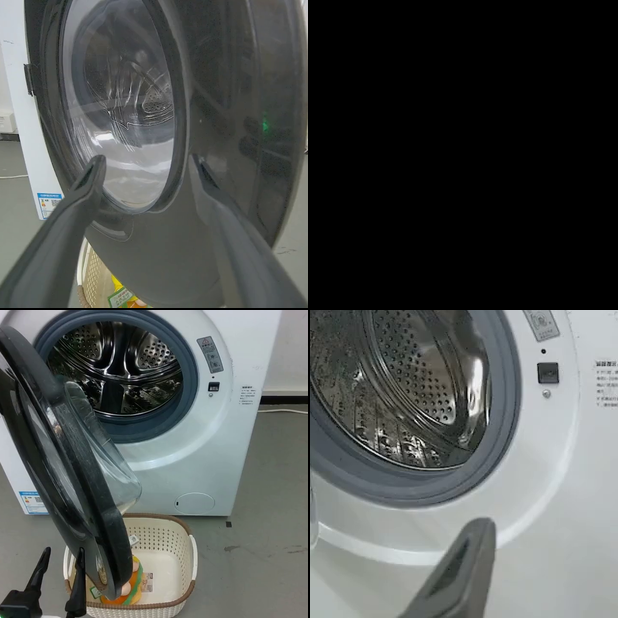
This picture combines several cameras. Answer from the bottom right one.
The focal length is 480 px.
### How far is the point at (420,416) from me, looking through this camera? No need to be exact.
101 centimetres.

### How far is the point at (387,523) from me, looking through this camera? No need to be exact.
67 centimetres.

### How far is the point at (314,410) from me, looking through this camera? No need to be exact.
70 centimetres.

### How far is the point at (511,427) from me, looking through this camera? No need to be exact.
54 centimetres.

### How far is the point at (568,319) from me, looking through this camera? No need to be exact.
47 centimetres.

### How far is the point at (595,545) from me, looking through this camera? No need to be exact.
54 centimetres.

